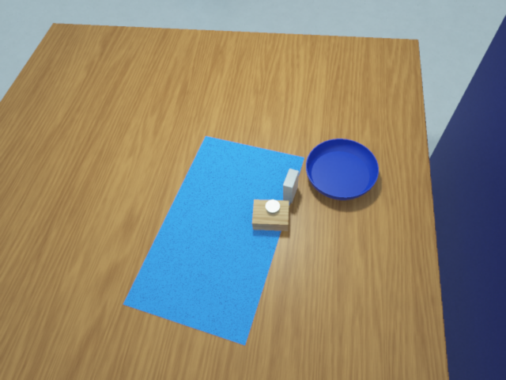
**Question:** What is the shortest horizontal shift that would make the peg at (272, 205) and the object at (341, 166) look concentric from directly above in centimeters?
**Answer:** 17.3

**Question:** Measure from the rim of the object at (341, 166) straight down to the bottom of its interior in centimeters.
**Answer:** 2.8

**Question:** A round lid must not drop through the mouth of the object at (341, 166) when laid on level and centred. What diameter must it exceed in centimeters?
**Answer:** 14.6

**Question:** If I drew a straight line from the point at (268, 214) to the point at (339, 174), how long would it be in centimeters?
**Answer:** 18.7

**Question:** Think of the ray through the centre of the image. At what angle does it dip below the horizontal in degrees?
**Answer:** 58

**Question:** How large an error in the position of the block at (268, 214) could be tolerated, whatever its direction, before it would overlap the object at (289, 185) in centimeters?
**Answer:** 1.1

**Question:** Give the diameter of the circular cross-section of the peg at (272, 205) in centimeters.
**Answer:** 2.7

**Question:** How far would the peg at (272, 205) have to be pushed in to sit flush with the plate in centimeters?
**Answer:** 1.0

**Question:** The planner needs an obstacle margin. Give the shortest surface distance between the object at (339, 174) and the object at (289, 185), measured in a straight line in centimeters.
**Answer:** 2.1

